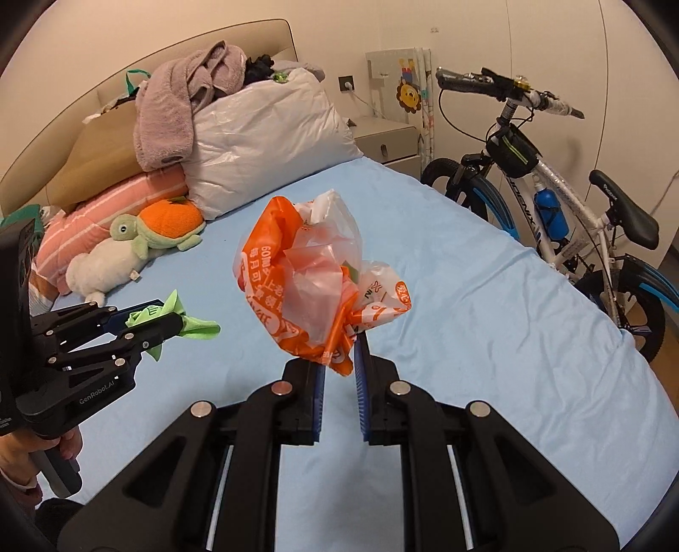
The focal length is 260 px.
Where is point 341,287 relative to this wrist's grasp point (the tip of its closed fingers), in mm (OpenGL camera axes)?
(0, 32, 39)

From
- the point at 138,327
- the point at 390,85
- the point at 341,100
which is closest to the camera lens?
the point at 138,327

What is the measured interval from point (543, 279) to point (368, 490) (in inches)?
15.62

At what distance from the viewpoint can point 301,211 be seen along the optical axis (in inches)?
3.77

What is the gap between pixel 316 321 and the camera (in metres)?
0.09

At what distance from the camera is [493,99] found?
754 mm

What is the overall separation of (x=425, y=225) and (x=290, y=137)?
40.5 centimetres

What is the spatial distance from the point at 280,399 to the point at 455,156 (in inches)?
53.60

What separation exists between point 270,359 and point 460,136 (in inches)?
48.67

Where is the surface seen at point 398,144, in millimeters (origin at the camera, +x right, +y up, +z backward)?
(285, 619, -1125)

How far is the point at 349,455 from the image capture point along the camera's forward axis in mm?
219

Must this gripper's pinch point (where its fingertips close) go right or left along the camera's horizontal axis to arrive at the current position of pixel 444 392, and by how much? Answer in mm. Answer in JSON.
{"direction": "right", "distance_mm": 116}

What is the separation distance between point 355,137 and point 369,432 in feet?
3.79

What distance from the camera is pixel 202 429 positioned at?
55mm

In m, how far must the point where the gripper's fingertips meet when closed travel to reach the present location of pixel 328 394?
0.18

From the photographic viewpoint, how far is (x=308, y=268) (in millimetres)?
88

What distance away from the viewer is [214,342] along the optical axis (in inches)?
13.50

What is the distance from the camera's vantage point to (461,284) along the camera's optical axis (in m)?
0.36

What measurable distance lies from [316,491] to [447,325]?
9.94 inches

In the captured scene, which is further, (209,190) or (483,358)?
(209,190)

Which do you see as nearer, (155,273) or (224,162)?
(155,273)

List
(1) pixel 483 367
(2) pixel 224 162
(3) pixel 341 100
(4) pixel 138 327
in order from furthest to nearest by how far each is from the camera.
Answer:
(3) pixel 341 100 > (2) pixel 224 162 > (1) pixel 483 367 > (4) pixel 138 327

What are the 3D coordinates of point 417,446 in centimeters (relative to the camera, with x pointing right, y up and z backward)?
(1.9, -4.3, -5.2)

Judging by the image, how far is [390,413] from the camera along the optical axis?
0.07m

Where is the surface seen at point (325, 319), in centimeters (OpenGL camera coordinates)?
(-0.5, -1.6, -8.7)

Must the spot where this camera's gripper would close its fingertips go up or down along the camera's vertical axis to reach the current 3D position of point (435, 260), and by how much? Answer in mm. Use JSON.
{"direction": "up", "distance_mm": 58}
